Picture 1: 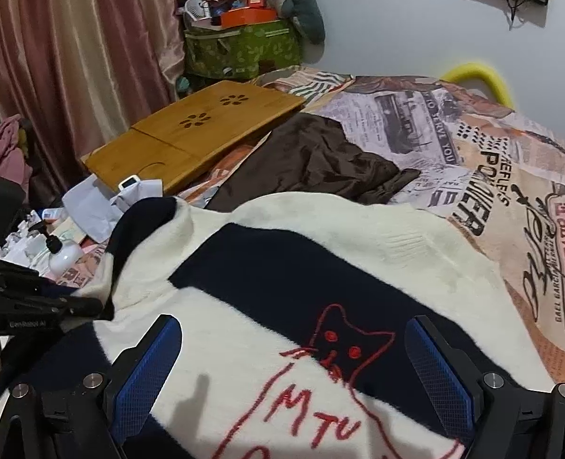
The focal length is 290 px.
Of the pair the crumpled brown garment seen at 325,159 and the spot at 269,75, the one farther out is the spot at 269,75.
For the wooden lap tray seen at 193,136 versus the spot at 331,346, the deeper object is the wooden lap tray seen at 193,136.
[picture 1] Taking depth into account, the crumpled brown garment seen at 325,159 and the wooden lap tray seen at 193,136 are 356 mm apart.
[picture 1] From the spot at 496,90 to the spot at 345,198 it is 1282 mm.
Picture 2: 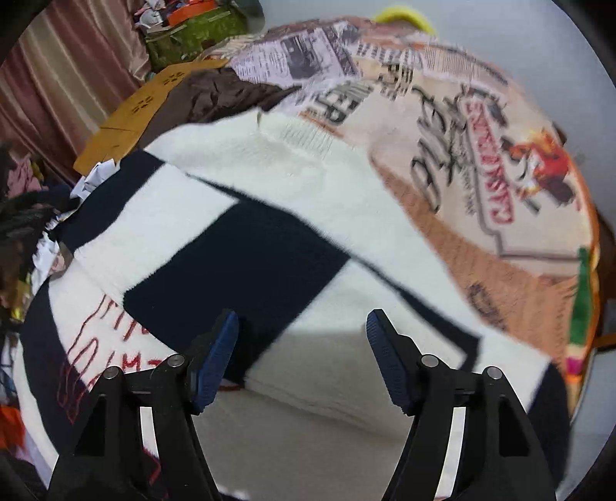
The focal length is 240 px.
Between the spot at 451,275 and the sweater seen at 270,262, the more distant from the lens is the spot at 451,275.
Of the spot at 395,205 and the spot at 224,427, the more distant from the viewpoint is the spot at 395,205.
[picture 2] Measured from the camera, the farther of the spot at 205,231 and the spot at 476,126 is the spot at 476,126.
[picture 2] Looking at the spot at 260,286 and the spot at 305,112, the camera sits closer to the spot at 260,286.
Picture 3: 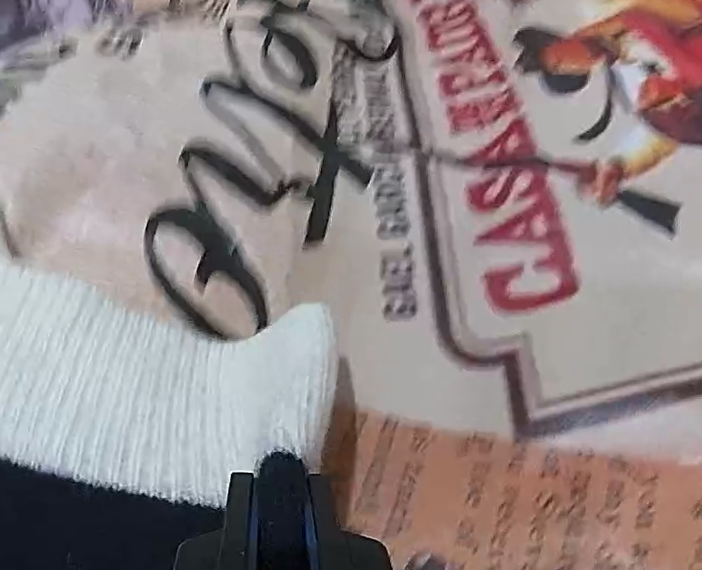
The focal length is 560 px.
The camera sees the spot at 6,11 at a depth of 411 mm.
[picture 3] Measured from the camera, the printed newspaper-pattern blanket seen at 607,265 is 202 mm away.
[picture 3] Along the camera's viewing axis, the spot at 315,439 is 138 mm out.
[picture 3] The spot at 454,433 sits 180 mm from the camera.
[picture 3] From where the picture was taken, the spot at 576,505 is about 153 mm away.
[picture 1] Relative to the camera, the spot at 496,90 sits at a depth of 955 mm.
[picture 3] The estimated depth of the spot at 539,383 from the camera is 183 mm.
